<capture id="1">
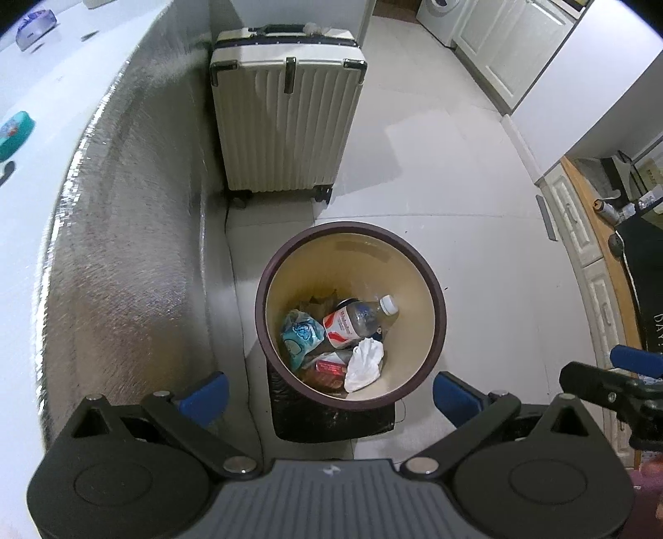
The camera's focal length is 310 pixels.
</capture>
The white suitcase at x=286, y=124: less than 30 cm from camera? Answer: no
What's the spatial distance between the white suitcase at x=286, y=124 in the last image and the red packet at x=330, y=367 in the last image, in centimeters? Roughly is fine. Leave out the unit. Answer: 58
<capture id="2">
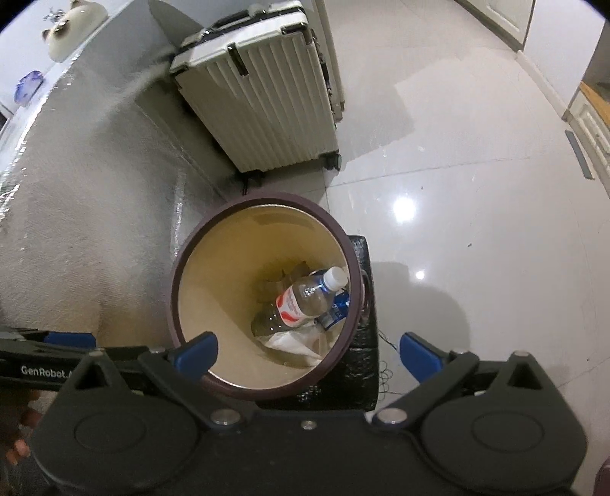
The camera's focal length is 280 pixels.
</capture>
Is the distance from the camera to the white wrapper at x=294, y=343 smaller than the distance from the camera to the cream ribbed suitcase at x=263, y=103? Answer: yes
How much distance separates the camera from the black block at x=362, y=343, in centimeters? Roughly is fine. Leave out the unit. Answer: 53
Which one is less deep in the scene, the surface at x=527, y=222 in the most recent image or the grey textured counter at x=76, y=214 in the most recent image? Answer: grey textured counter at x=76, y=214 in the most recent image
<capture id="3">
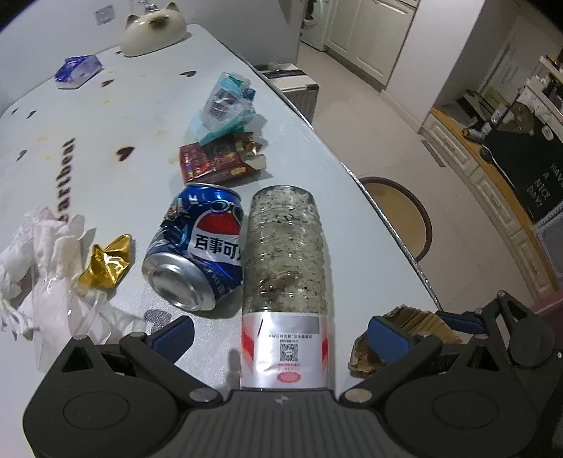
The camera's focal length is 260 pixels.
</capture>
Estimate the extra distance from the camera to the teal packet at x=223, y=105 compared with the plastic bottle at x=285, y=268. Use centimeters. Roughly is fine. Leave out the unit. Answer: 7
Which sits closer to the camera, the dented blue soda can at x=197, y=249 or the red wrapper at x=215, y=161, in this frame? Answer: dented blue soda can
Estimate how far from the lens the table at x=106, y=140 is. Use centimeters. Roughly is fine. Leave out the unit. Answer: 30
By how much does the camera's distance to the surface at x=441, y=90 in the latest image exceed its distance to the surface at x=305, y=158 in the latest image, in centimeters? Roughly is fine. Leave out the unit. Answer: 91
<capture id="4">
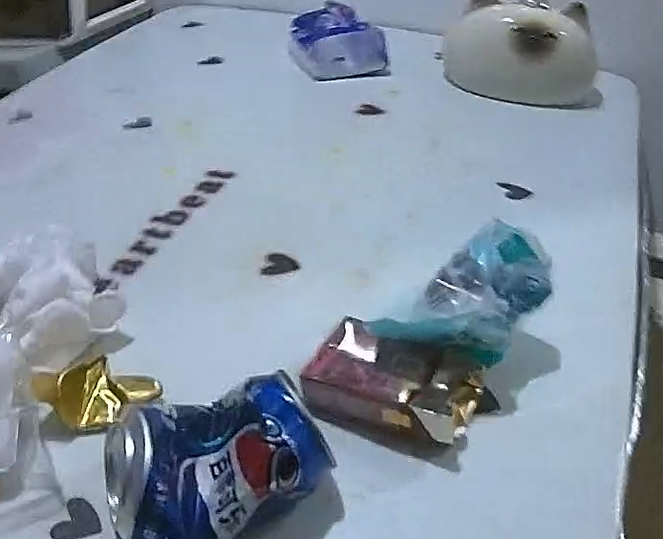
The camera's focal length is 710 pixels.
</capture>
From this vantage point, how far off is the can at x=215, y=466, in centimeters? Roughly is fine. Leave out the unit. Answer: 29
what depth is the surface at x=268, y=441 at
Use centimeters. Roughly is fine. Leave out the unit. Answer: 30
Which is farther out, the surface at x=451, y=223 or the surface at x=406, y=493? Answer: surface at x=451, y=223
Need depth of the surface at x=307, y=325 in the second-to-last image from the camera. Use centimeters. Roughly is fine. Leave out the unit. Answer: 16
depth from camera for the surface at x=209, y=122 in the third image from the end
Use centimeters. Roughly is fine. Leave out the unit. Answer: 67
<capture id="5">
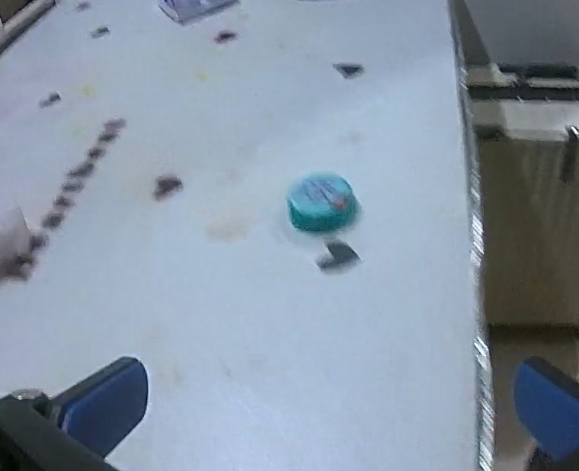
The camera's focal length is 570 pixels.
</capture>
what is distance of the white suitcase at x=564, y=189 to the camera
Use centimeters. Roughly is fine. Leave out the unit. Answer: 83
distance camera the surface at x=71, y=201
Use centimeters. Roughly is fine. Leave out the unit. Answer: 49
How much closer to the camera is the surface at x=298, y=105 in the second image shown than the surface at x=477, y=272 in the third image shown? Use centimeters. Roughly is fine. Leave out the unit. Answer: 50
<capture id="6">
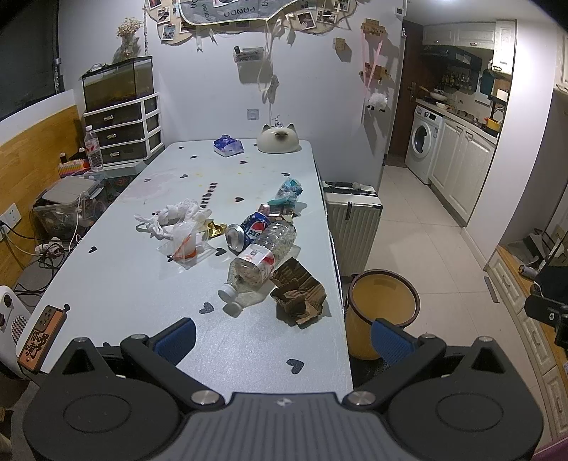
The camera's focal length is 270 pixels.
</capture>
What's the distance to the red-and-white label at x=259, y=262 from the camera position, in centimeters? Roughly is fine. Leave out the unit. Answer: 48
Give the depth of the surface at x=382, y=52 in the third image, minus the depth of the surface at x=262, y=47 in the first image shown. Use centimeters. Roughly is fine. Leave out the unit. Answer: 96
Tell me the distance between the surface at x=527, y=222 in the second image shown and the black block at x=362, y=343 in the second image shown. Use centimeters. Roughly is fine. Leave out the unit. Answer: 72
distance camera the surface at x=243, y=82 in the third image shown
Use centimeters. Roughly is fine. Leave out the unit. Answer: 26
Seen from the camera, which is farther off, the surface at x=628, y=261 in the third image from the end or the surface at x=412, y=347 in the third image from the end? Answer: surface at x=628, y=261 in the third image from the end
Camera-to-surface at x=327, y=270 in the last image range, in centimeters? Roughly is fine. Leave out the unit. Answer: 55
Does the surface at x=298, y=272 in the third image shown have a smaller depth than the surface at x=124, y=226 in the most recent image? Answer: yes
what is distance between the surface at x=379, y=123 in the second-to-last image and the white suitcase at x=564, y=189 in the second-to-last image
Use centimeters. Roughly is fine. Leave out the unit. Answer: 50
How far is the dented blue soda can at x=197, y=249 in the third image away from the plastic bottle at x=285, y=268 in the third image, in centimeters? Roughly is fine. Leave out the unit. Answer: 8
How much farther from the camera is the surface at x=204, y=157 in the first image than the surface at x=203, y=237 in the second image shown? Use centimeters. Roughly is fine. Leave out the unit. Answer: 20
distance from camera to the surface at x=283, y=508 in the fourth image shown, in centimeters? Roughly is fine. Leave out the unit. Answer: 32
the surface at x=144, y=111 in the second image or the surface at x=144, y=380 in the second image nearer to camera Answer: surface at x=144, y=380 in the second image
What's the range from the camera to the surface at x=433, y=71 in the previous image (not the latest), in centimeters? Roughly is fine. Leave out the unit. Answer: 54
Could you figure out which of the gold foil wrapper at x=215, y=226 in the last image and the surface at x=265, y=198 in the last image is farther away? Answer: surface at x=265, y=198 in the last image
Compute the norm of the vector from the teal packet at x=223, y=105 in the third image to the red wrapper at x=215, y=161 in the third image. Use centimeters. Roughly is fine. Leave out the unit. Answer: 7
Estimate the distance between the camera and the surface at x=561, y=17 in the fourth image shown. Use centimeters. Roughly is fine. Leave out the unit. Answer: 73
